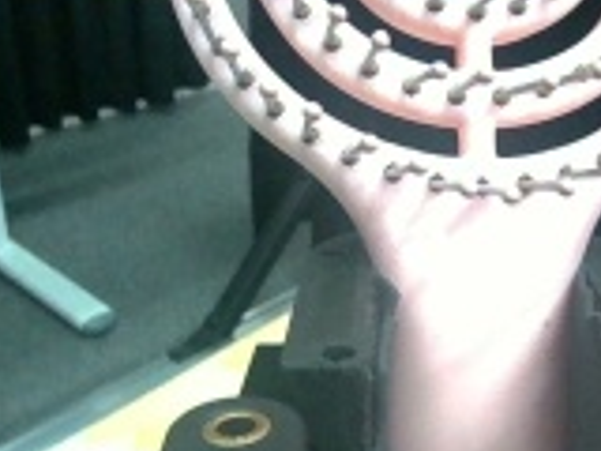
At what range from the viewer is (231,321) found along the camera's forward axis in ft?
4.859

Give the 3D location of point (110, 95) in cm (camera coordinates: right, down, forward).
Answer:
(-51.6, -35.6, 235.9)

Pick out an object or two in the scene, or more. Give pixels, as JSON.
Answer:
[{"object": "pink hairbrush", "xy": [478, 50]}]

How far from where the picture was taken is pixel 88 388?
1.371m

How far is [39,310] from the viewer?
5.122 ft

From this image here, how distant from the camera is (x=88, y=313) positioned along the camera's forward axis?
149.1 centimetres

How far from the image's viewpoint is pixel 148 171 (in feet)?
6.991

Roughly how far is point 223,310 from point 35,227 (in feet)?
1.913

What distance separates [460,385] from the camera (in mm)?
90

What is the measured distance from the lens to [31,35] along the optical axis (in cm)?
213.4

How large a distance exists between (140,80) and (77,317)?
1086mm

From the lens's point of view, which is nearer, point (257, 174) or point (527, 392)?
point (527, 392)

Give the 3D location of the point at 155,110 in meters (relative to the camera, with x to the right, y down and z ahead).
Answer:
(-0.419, -0.336, 2.505)

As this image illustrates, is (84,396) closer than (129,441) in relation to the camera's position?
No

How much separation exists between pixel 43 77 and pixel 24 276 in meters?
0.774

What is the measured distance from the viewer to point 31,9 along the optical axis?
211.3 centimetres

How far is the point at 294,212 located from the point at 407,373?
135.6cm
